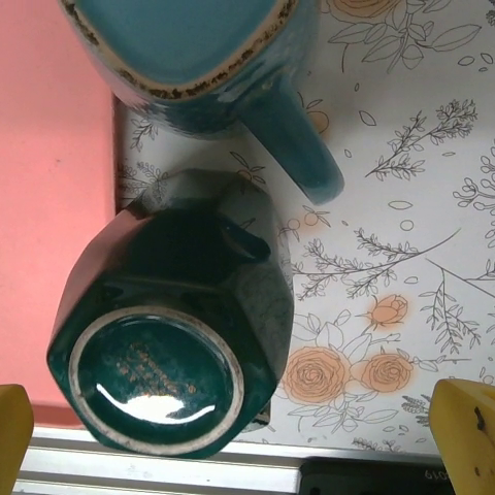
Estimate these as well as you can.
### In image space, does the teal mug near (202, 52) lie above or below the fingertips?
The teal mug near (202, 52) appears above the fingertips in the camera image.

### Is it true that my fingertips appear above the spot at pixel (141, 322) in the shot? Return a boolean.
False.

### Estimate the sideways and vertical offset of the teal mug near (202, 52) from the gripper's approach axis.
Move the gripper 0.6 centimetres left and 7.3 centimetres up.

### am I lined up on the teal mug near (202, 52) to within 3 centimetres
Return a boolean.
false

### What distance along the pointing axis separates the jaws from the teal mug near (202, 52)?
Around 2.7 centimetres forward.

